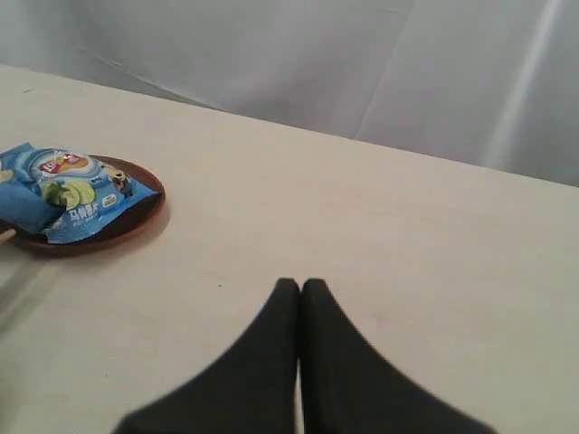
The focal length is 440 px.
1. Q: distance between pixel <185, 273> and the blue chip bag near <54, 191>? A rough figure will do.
12 centimeters
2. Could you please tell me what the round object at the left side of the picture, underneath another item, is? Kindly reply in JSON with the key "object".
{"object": "brown plate"}
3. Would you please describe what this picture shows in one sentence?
A crumpled blue bag rests on a round brown plate at the left of a mostly empty, light-coloured table, with a dark gripper part at the bottom and a plain grey backdrop behind.
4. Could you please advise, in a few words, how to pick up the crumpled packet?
Pinch a fold gently and lift.
